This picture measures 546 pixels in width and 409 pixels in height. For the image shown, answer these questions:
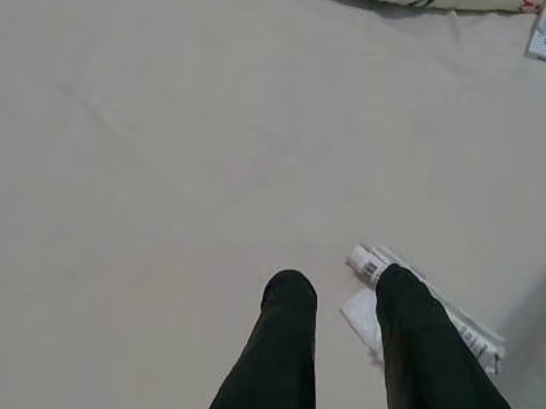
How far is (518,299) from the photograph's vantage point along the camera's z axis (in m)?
0.425

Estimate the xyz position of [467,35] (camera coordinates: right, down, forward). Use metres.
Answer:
(0.258, -0.224, 0.686)

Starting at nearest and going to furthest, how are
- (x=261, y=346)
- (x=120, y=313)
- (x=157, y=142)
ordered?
(x=261, y=346), (x=120, y=313), (x=157, y=142)

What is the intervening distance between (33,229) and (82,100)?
0.608ft

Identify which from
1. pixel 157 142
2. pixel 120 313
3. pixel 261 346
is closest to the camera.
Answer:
pixel 261 346

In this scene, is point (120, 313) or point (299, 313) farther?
point (120, 313)

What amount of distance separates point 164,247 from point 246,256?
0.070 meters

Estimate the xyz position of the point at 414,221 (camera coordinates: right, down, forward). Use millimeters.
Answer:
(128, 16, 473)

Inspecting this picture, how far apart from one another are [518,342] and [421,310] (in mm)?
390

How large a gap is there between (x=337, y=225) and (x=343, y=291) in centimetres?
6.9

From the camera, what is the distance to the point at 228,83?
0.611 m

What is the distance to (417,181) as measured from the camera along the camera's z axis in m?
0.506

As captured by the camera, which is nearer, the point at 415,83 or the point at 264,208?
the point at 264,208

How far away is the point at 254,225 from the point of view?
468 millimetres

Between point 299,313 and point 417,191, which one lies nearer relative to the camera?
point 299,313

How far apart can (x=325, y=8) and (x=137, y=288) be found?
1.609 feet

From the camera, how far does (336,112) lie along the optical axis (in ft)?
1.889

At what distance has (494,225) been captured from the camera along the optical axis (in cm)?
47.2

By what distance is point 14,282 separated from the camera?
43.0cm

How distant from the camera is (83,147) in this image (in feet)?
1.772

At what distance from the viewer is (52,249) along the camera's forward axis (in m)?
0.451

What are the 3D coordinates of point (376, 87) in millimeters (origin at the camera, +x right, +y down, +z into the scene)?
(120, -135, 608)

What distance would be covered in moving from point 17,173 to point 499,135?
19.29 inches
